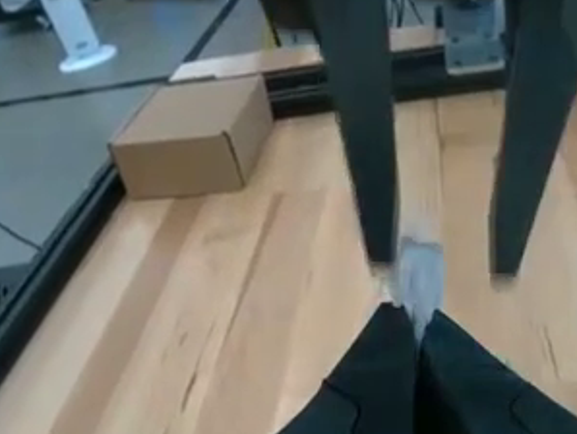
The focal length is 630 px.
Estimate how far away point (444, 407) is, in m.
0.07
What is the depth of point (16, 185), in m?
2.25
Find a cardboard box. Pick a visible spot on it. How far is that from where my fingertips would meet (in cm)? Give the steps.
Where the fingertips would meet: at (413, 338), depth ~ 11.0 cm
Cardboard box: at (188, 144), depth ~ 48.7 cm
Forward = object depth - fingertip depth = 48.7 - 11.0 = 37.7 cm
Right of the fingertips ~ -13.9 cm
Down from the fingertips ~ -8.4 cm
Distance = sqrt(forward**2 + right**2 + down**2) = sqrt(37.7**2 + (-13.9)**2 + (-8.4)**2) = 41.0 cm
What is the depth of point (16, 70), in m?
3.31
